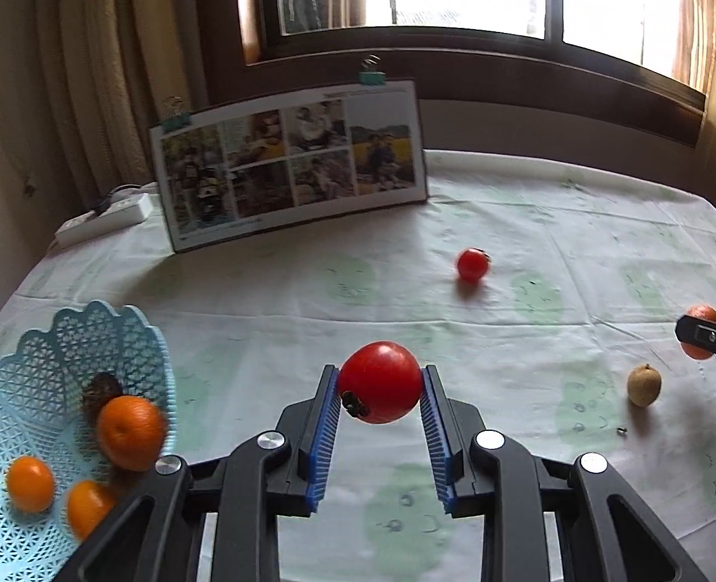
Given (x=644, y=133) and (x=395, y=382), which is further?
(x=644, y=133)

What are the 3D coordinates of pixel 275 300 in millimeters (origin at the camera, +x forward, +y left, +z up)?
(271, 66, -7)

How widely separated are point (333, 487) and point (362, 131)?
325 mm

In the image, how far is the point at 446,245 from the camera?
12.20 inches

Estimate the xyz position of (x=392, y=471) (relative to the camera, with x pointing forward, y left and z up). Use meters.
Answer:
(0.161, -0.017, -0.094)

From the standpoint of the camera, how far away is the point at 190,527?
5.6 centimetres

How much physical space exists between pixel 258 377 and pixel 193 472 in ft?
0.484

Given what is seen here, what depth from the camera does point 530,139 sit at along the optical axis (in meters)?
0.640

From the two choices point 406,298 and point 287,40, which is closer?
point 406,298

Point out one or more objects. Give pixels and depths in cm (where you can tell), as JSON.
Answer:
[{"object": "white power strip", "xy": [104, 217], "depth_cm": 40.1}, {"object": "light blue lattice basket", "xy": [18, 388]}, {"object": "photo board", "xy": [292, 164], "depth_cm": 33.6}, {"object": "small tomato", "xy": [472, 263], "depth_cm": 26.1}, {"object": "large red tomato", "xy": [381, 380], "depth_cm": 10.6}, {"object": "brownish kiwi-like fruit", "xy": [644, 384], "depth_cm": 15.3}]

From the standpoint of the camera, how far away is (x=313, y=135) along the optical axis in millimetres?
329

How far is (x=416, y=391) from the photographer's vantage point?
109 millimetres

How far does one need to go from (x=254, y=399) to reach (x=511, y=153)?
72.2 centimetres

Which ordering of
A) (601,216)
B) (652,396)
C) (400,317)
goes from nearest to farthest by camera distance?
(652,396) → (400,317) → (601,216)

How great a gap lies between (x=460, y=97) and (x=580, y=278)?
1.797ft

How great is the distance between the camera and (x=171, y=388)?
140 mm

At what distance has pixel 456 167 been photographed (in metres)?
0.428

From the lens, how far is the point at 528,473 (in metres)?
0.060
